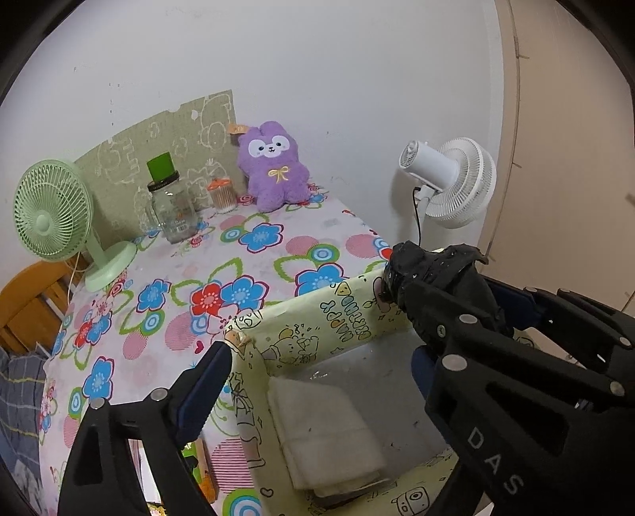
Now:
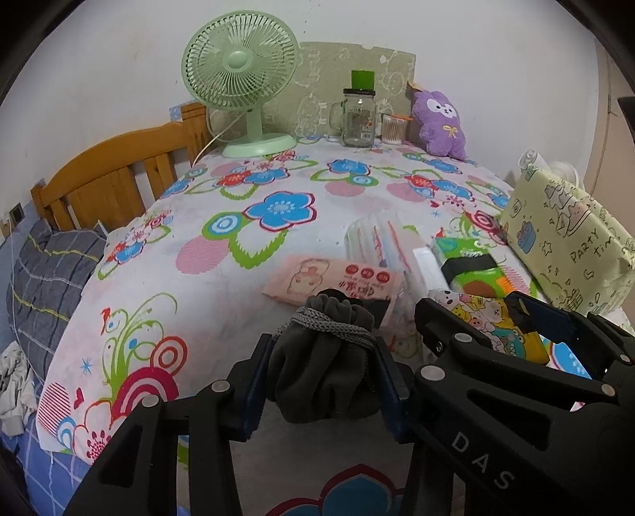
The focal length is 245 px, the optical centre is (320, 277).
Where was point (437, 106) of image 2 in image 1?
[260, 147]
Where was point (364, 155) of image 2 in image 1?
[178, 259]
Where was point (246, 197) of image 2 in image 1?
[84, 365]
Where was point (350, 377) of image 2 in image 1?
moved
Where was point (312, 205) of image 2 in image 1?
[112, 378]
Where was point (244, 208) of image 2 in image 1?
[82, 384]
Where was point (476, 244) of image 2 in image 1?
hidden
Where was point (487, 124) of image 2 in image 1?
[348, 130]
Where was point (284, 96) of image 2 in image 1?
[118, 200]
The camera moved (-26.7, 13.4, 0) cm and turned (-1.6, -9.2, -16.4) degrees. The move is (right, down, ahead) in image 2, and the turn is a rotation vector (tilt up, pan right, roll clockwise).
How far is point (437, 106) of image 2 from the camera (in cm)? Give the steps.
In image 1: (260, 147)
Lens distortion: too large to triangulate
Estimated depth ≈ 45.6 cm
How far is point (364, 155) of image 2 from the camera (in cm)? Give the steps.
In image 1: (178, 259)
Lens distortion: too large to triangulate
Estimated depth ≈ 44.2 cm
